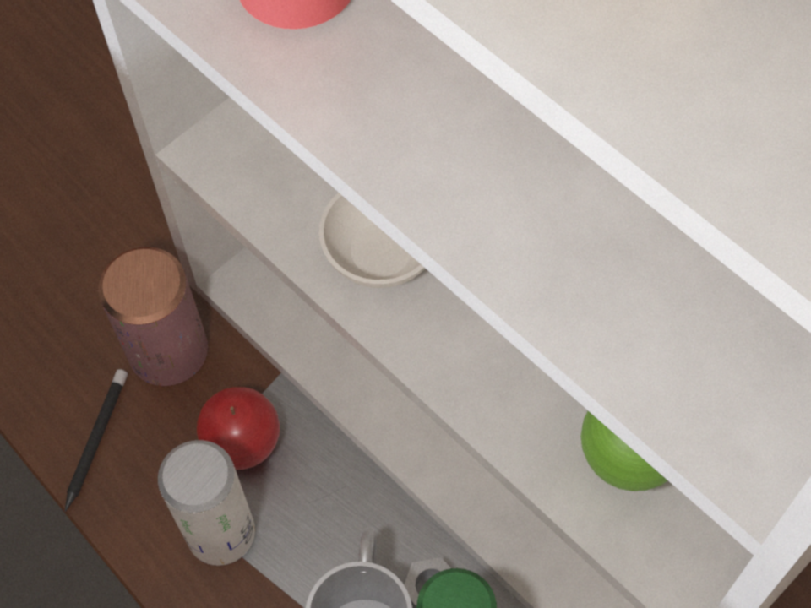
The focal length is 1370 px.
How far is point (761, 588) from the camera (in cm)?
66.4
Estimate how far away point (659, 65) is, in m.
0.512
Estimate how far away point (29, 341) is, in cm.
114.6
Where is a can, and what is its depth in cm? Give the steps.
Location: (154, 315)
Edges: (114, 330), (194, 303)
Span in pixels = sqrt((194 - 114)^2 + (330 - 303)^2) = 84 px
Physical span ≈ 6.4 cm
Depth = focal length * physical span / span in pixels = 1370 * 6.4 / 84 = 104.4 cm
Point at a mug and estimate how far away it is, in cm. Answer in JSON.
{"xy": [360, 583], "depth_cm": 99.6}
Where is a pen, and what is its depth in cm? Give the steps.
Location: (95, 437)
Edges: (65, 511), (122, 370)
Span in pixels = sqrt((122 - 65)^2 + (511 - 370)^2) = 152 px
Physical span ≈ 12.3 cm
Depth = focal length * physical span / span in pixels = 1370 * 12.3 / 152 = 110.9 cm
